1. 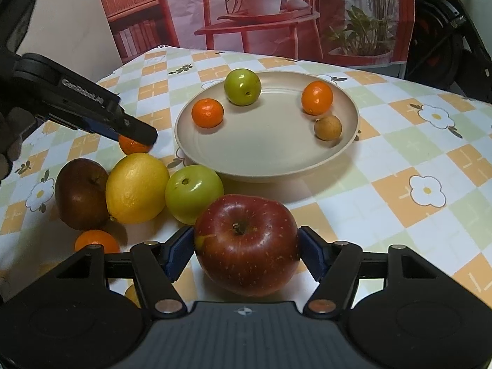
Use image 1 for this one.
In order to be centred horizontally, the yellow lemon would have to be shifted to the right.
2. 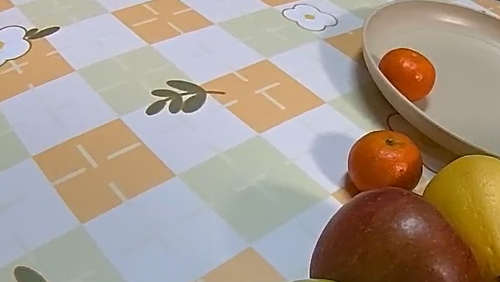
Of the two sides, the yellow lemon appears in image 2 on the right.
